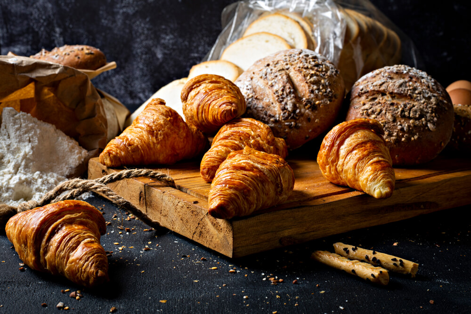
I'm wondering whether the dark crusty bread roll at (293,94) is less wide than 20 cm. True or false?
True.
For a 3 cm opening, is the bread stick at (377,259) narrow enough? True or false?
True.
Check which of the bread stick at (377,259) and the croissant at (154,139) is farther from the camera.
croissant
